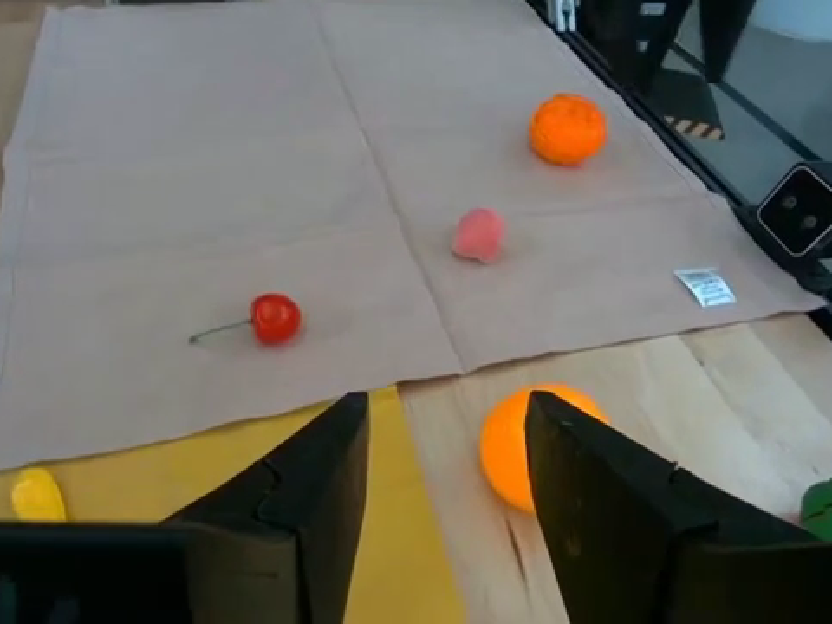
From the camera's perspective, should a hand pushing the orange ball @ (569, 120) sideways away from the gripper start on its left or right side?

Left.

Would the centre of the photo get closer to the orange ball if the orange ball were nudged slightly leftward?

Yes.

